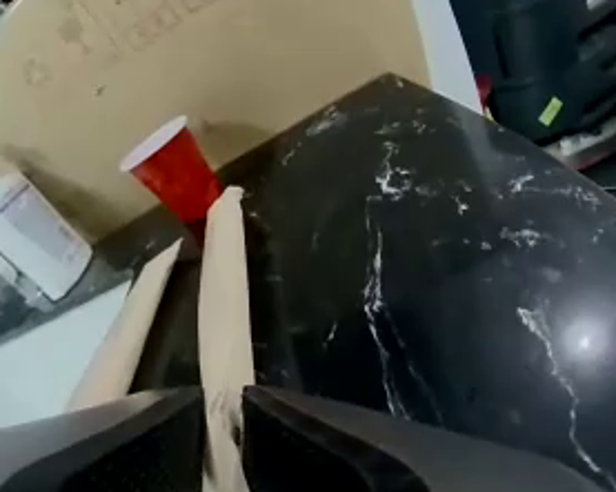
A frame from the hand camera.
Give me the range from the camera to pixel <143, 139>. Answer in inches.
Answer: I'd say 12.3 in.
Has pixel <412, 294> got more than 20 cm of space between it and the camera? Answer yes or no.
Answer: No
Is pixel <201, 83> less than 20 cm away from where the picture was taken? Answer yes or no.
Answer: No
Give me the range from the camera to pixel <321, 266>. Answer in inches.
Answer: Maybe 7.2 in.
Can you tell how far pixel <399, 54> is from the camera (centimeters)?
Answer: The depth is 31.3 cm.
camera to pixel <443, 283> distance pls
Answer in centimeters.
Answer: Depth: 14.1 cm.
